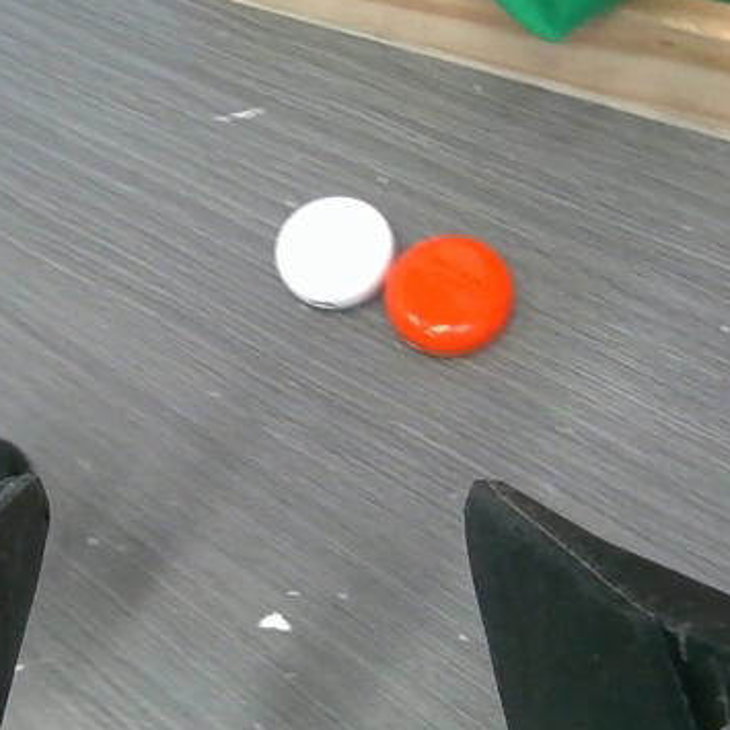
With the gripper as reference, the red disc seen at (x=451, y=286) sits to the right.
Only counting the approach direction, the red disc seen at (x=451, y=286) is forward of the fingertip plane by 15 cm.
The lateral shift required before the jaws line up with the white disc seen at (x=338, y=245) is 3 cm to the right.
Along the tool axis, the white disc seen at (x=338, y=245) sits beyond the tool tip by 18 cm.
